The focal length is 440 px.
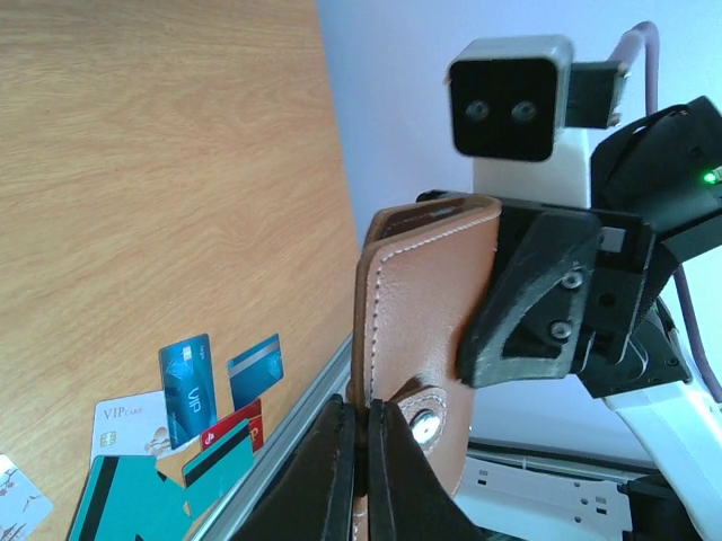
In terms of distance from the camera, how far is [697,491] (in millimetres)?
307

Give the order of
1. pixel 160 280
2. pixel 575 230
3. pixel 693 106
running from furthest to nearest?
pixel 160 280
pixel 693 106
pixel 575 230

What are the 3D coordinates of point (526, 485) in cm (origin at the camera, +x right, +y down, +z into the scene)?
(16.2, 21.0, 42.1)

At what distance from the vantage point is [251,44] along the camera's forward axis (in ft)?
1.46

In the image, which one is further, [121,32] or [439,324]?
[121,32]

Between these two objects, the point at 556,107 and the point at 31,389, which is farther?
the point at 31,389

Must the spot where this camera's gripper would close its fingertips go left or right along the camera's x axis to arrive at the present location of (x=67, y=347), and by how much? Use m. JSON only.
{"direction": "left", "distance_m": 0.188}

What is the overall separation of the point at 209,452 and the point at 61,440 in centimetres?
14.1

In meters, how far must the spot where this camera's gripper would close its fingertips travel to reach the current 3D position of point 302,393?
0.47

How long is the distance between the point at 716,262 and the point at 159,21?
0.66m

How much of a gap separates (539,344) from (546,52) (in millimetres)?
106

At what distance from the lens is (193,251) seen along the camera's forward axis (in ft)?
1.25

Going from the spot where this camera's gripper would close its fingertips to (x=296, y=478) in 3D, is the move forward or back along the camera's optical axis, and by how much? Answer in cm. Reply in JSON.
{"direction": "back", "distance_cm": 3.4}

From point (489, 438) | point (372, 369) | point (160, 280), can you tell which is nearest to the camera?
point (372, 369)

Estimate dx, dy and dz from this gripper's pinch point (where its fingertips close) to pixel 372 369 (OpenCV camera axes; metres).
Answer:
(0.003, -0.011, 0.003)

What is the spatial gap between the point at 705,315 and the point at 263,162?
23.08 inches

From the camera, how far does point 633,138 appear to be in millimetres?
226

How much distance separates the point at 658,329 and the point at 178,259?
1.125ft

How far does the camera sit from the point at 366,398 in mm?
97

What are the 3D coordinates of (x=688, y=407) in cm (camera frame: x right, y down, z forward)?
(20.6, 8.7, 27.2)

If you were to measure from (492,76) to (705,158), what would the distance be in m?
0.12

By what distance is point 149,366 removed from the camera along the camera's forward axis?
13.37 inches

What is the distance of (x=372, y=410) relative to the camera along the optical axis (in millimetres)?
86

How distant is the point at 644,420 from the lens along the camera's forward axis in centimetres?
28.9

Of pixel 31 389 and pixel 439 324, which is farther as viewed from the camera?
pixel 31 389

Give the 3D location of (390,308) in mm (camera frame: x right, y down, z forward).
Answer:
(7, 9, 98)

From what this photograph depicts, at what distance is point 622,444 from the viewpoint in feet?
2.30
